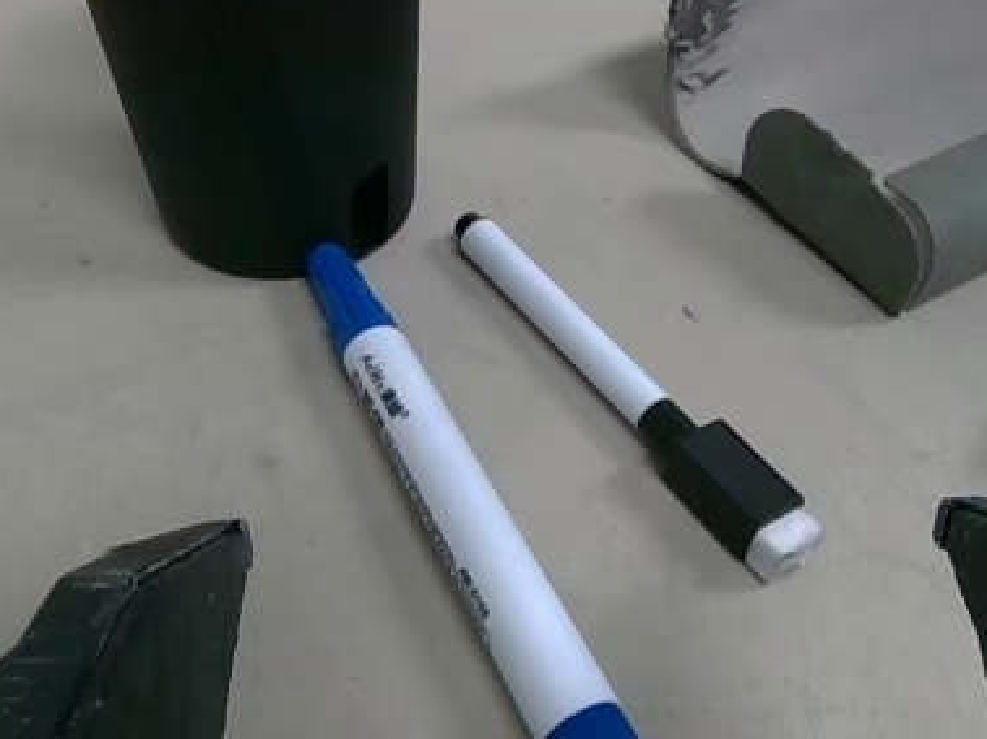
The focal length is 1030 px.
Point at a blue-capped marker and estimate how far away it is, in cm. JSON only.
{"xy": [467, 555], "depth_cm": 15.6}
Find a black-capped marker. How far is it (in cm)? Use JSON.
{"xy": [626, 396], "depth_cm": 18.4}
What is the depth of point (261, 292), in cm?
20.9
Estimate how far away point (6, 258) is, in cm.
21.2
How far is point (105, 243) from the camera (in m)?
0.216
